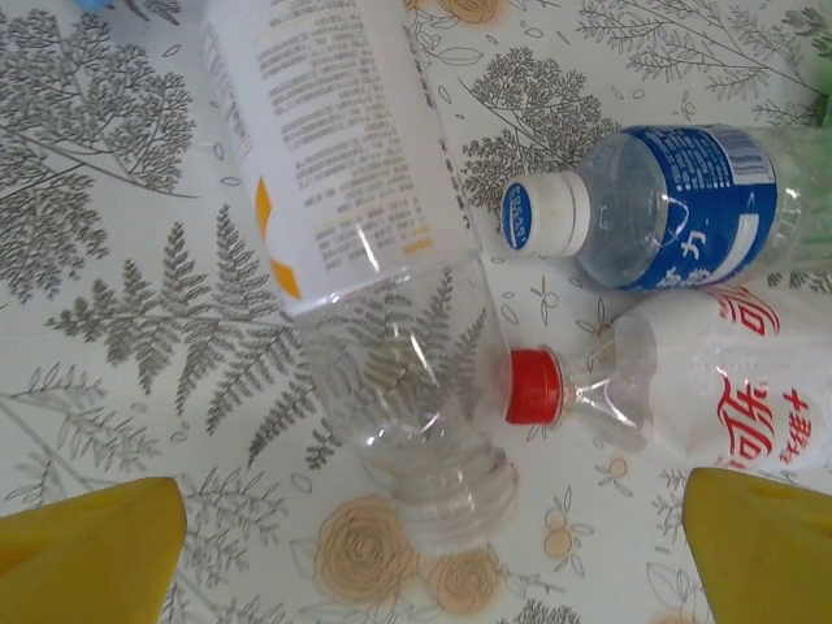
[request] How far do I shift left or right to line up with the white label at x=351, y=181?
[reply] 2.0 cm left.
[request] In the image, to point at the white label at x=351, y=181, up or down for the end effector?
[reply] Needs to go up.
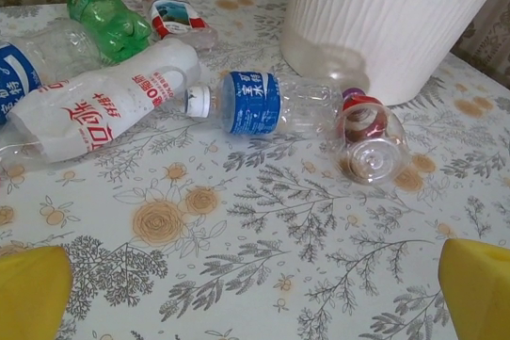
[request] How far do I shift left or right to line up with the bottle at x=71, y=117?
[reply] 15.2 cm left.
